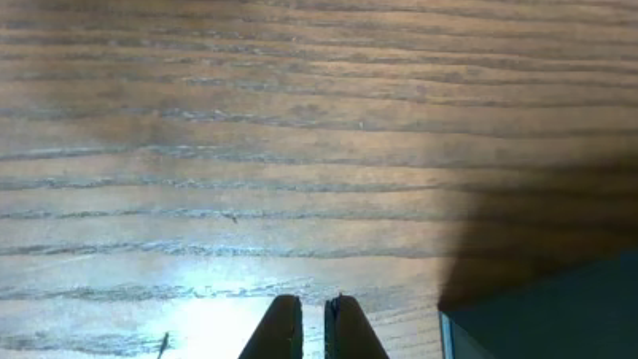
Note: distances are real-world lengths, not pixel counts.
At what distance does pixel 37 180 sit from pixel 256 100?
0.07 m

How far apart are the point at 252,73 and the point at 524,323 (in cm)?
12.9

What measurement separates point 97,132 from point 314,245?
3.22 inches

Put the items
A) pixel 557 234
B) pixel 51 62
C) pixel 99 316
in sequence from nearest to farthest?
pixel 51 62 → pixel 99 316 → pixel 557 234

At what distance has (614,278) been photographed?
20.3cm

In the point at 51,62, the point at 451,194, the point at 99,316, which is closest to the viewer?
the point at 51,62

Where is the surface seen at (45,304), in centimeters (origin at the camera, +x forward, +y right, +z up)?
(16.4, -8.6, -3.9)

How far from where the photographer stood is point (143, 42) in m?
0.15

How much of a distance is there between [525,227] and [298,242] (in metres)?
0.10

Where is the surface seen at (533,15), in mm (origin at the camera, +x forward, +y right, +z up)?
(192, 82, 63)

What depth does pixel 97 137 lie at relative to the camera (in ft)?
0.51

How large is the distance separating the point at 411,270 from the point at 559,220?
7.0cm

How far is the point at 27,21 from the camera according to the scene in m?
0.14

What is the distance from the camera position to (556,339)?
0.570 feet

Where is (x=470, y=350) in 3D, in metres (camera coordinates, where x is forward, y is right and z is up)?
(0.188, 0.054, -0.060)

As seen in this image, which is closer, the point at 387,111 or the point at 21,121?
the point at 21,121

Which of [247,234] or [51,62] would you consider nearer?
[51,62]

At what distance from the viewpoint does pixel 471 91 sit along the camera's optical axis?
192 millimetres

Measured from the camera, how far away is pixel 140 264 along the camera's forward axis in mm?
170

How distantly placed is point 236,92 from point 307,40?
0.03 m

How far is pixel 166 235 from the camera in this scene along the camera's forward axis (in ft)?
0.56

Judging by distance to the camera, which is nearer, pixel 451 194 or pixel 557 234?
pixel 451 194

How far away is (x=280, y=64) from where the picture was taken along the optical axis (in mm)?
168
